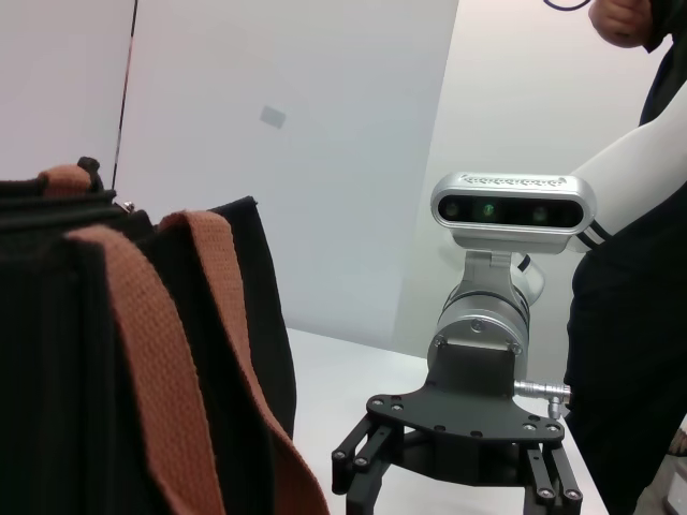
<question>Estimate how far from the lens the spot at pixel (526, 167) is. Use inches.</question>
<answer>approx. 76.5 in</answer>
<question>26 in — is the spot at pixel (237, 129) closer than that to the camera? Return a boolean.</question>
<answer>false</answer>
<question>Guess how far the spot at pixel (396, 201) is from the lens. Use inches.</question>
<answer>approx. 35.2 in</answer>
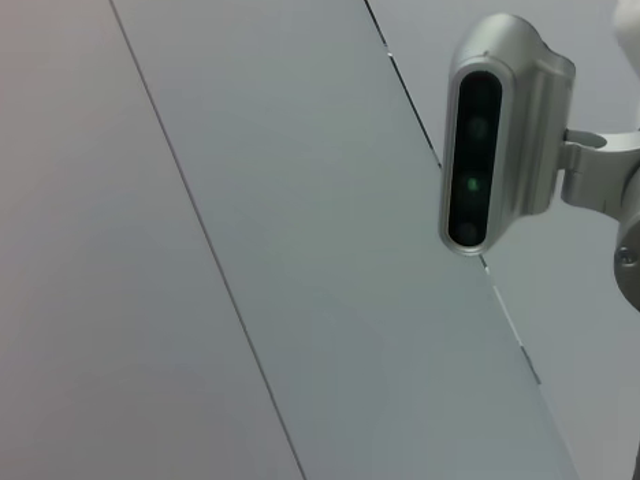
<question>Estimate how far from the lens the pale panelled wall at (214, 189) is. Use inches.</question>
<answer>approx. 25.9 in</answer>
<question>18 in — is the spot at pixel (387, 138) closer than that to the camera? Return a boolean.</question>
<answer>false</answer>
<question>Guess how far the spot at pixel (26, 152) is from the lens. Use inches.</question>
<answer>approx. 21.0 in</answer>
